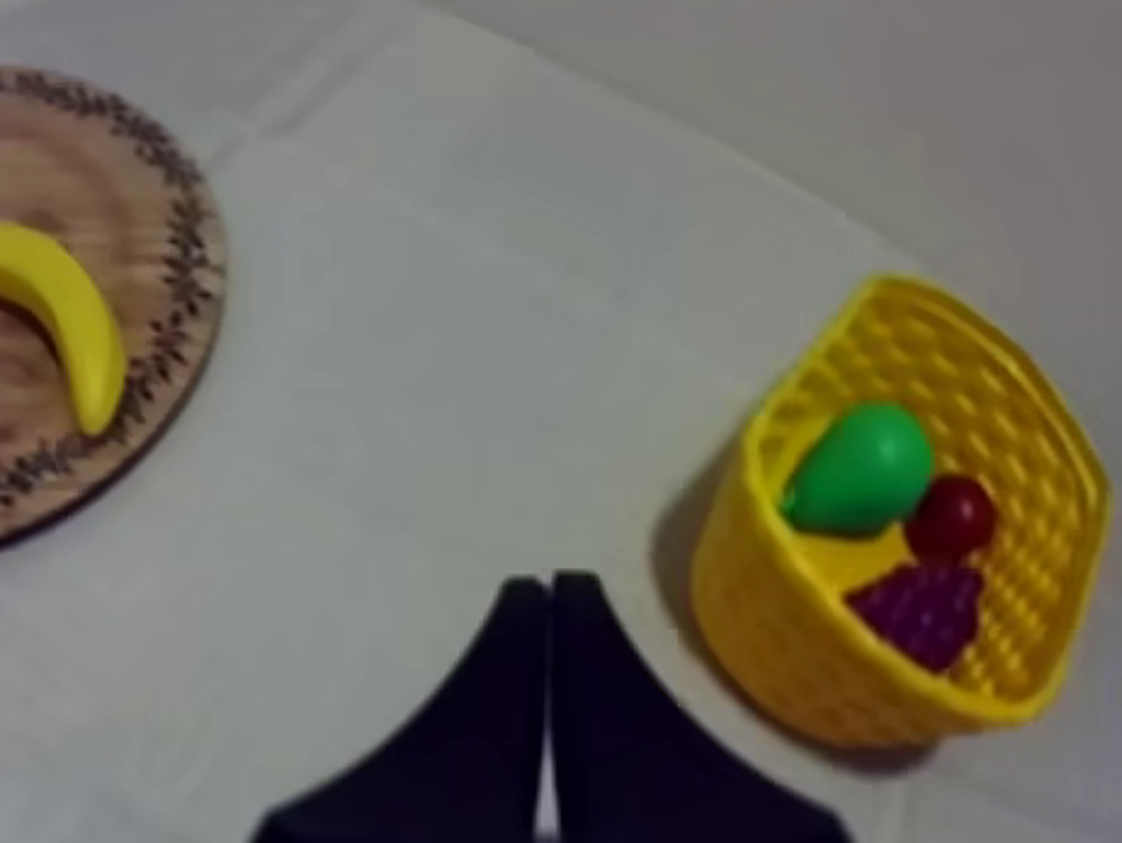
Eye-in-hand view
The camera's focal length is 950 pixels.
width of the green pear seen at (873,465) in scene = 8 centimeters
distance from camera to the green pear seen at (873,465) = 45 centimeters
